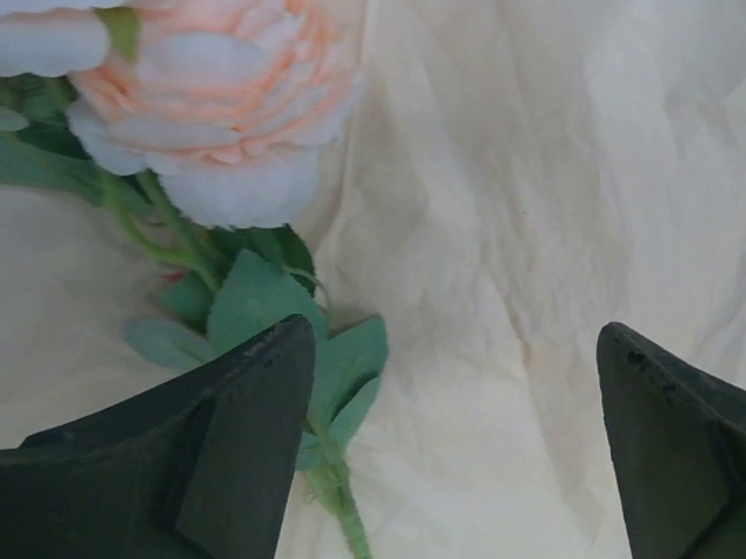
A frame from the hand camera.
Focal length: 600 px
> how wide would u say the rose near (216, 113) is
5.5 cm
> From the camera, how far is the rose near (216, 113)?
12.3 cm
